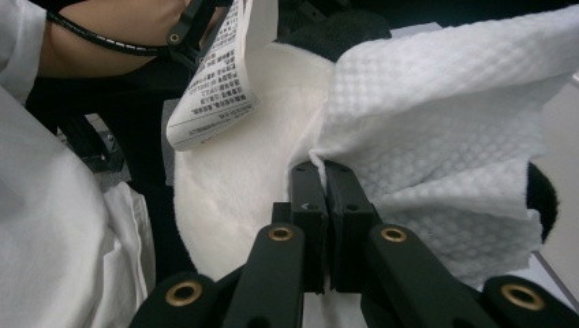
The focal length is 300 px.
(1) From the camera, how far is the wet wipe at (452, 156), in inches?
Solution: Its depth is about 4.0in.
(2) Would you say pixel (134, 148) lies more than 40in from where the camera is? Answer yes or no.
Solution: No.
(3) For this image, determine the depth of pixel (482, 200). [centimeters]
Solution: That's 9.4cm.
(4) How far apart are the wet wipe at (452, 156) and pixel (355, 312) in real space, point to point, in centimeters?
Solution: About 6.0cm, straight-line.
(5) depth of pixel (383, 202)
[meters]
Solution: Estimated at 0.107m.
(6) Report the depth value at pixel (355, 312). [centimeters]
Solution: 8.5cm or so.
